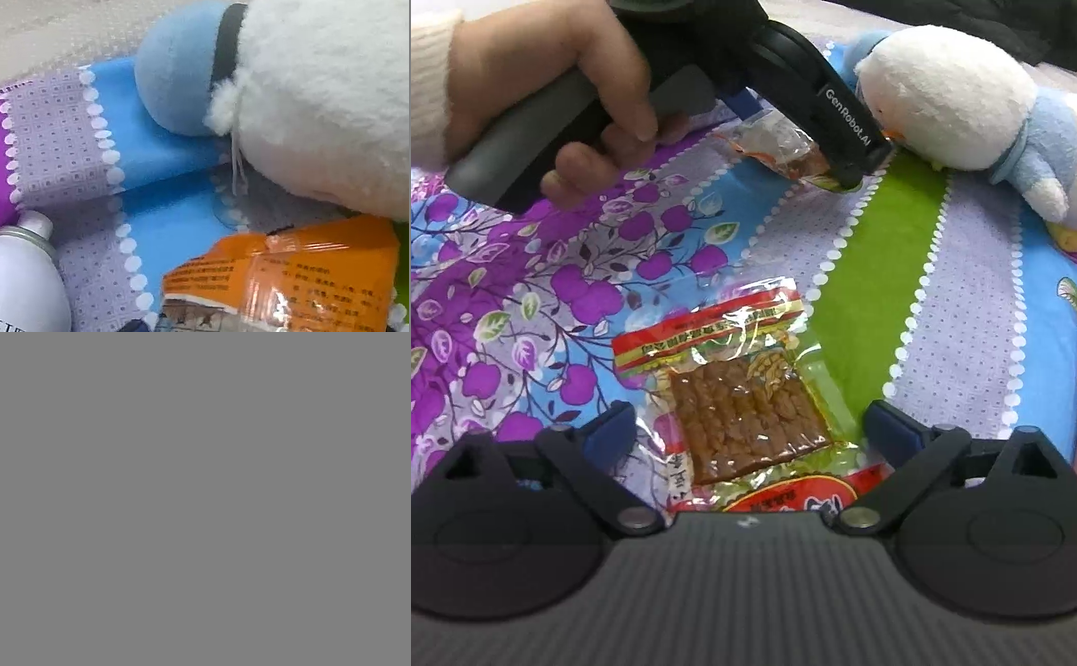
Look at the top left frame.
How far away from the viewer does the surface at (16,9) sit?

Its depth is about 0.267 metres.

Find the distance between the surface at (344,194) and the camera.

The surface at (344,194) sits about 0.133 metres away.

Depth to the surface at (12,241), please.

About 0.143 metres.

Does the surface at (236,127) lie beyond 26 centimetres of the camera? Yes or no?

No.

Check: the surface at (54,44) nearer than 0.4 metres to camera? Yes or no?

Yes.

